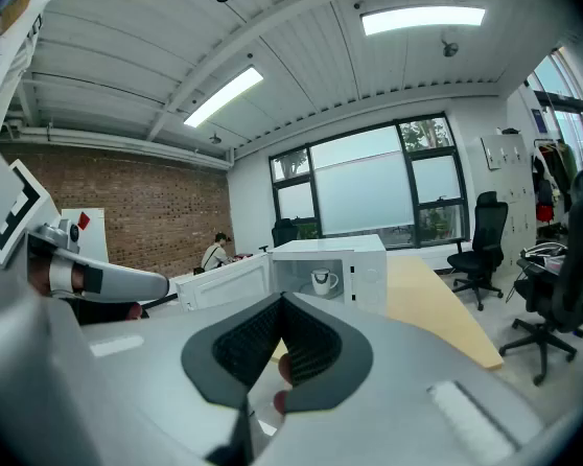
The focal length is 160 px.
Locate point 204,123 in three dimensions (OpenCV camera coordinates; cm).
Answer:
(-143.8, -178.9, 203.7)

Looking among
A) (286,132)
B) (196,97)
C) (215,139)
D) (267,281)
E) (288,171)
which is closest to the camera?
(267,281)

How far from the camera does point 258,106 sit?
1921 millimetres

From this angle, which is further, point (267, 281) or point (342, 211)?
point (342, 211)

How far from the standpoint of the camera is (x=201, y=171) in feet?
9.645

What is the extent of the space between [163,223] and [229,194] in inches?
66.13

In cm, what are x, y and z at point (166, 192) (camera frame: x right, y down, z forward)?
(-228.2, -70.4, 235.0)

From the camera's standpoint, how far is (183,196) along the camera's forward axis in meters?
2.634

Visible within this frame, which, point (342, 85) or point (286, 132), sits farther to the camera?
point (286, 132)

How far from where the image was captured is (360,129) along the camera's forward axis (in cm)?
232.7

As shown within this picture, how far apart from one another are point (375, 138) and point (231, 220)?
11.487 feet

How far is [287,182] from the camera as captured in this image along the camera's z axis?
316.4cm

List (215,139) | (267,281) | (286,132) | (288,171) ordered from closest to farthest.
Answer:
(267,281) → (215,139) → (286,132) → (288,171)

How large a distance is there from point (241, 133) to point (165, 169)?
1615mm

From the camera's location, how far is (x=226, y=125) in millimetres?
2257

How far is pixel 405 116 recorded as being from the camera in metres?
1.895

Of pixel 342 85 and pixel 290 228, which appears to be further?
pixel 290 228

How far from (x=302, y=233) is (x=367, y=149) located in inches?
77.87

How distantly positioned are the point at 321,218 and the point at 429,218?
1885 millimetres

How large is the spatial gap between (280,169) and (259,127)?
963mm

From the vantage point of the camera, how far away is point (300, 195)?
3104mm

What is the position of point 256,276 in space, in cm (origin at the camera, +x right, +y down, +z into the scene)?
(-13.2, 16.6, 58.3)

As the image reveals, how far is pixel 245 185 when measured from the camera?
340.9 cm
